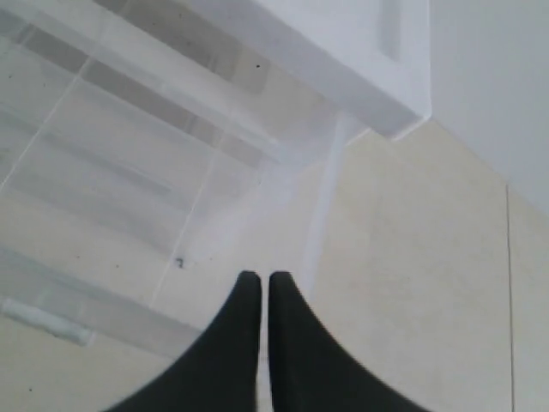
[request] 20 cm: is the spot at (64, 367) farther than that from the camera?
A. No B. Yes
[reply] B
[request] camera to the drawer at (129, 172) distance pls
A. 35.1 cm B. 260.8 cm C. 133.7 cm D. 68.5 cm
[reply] A
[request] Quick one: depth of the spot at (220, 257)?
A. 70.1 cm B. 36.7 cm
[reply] B
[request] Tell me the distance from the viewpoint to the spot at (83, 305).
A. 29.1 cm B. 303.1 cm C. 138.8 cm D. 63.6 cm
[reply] A
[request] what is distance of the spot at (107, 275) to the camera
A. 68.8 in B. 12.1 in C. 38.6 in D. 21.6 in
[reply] B
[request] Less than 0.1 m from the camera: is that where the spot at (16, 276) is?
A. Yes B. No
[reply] B
